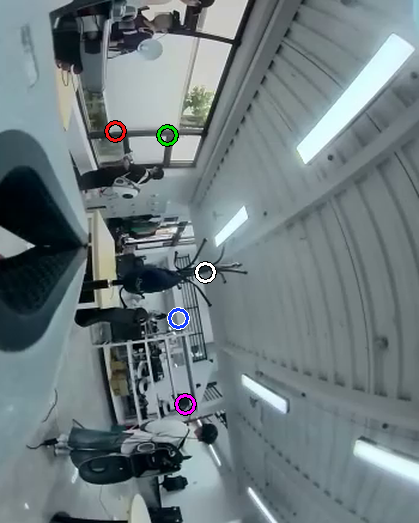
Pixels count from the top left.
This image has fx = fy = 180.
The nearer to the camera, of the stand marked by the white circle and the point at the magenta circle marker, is the stand marked by the white circle.
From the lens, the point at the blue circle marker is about 5.3 meters away.
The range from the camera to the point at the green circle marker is 2.8 meters.
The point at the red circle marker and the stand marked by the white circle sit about 3.1 meters from each other.
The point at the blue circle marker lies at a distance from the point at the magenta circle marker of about 2.4 meters.
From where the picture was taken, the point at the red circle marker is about 2.4 meters away.
